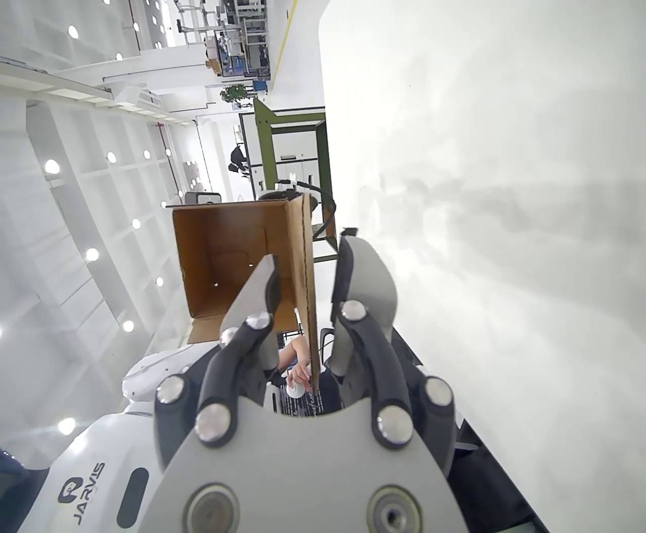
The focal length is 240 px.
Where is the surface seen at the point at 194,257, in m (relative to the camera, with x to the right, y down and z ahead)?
(-0.098, 0.005, 0.194)

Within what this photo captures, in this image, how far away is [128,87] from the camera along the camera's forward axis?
3919 millimetres

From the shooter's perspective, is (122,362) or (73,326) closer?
(73,326)

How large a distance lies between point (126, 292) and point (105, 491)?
518.6 cm

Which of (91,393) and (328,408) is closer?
(328,408)

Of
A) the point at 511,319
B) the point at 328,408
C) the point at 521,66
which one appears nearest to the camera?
the point at 521,66

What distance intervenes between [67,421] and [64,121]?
455.4cm

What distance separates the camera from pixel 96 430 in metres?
0.350

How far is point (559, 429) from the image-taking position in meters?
0.167

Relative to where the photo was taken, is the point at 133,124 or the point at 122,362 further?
the point at 133,124

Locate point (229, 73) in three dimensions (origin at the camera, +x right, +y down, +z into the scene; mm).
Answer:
(-1468, -3034, 4021)

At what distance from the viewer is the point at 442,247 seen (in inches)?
11.13

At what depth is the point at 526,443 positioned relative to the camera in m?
0.201

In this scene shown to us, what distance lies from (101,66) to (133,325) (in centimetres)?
451.2

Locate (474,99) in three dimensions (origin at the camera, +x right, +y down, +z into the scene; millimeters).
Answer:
(140, -132, 200)

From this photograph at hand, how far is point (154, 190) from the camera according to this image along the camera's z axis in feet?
17.927

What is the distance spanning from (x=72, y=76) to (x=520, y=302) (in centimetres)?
592.1

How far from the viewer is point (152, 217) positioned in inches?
206.79

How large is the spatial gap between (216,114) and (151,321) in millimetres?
4717

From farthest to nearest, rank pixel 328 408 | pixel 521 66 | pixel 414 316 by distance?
pixel 328 408
pixel 414 316
pixel 521 66

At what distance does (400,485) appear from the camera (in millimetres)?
45

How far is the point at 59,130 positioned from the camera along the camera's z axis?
3.408m

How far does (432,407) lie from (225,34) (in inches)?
206.03
